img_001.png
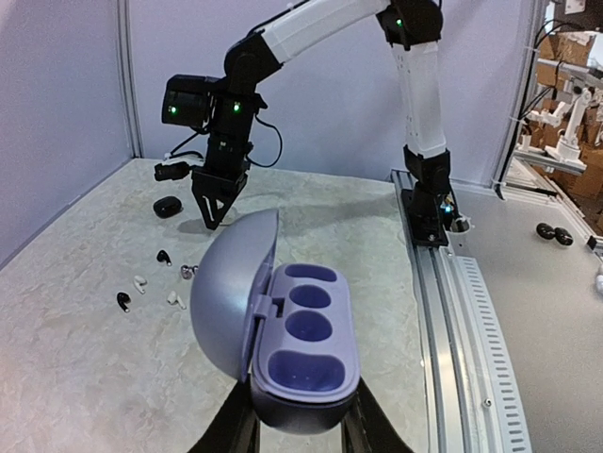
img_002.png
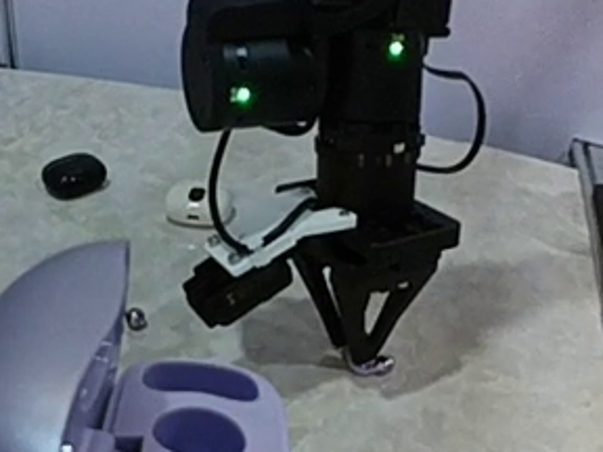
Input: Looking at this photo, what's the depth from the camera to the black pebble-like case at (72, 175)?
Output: about 58.5 cm
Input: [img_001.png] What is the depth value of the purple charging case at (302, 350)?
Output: about 7.5 cm
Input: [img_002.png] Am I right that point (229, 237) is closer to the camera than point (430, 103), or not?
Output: yes
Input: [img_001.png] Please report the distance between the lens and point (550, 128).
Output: about 102.2 cm
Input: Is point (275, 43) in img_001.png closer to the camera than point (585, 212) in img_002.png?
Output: yes
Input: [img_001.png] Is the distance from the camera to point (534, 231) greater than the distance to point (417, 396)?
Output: yes
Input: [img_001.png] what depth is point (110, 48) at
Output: about 65.8 cm
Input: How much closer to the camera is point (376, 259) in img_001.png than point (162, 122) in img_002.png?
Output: 21.8 cm
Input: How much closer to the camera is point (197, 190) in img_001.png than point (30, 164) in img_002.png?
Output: 19.0 cm
